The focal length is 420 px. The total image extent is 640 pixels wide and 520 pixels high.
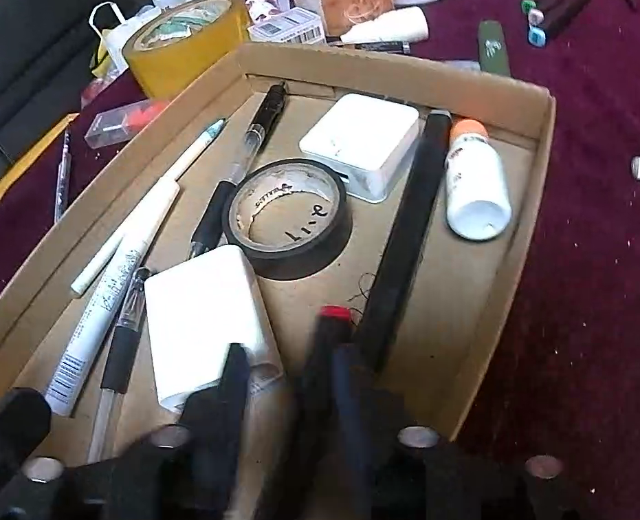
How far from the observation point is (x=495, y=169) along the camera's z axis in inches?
6.42

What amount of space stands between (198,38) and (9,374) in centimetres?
25.6

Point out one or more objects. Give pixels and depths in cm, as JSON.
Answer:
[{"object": "black tape roll", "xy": [288, 218], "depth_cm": 20.6}]

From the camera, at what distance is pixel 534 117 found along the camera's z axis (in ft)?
0.585

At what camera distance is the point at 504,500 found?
66mm

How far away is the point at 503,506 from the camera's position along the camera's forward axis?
6.6 cm

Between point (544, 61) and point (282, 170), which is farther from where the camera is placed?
point (544, 61)

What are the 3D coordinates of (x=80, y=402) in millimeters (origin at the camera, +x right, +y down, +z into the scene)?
(-115, 71, 173)

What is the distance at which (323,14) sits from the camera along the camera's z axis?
0.916ft

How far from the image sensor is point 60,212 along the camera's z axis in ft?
0.828

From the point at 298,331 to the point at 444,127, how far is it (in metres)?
0.123

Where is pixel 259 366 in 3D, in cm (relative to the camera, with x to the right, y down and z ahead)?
(-2.0, 3.7, 14.1)

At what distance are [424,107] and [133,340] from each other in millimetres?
191

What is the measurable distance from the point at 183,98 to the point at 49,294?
143 millimetres

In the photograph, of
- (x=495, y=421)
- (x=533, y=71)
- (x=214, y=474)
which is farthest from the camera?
(x=533, y=71)

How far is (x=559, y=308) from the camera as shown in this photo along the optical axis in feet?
0.518

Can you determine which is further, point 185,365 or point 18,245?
point 18,245

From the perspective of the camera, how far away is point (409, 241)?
0.171 meters
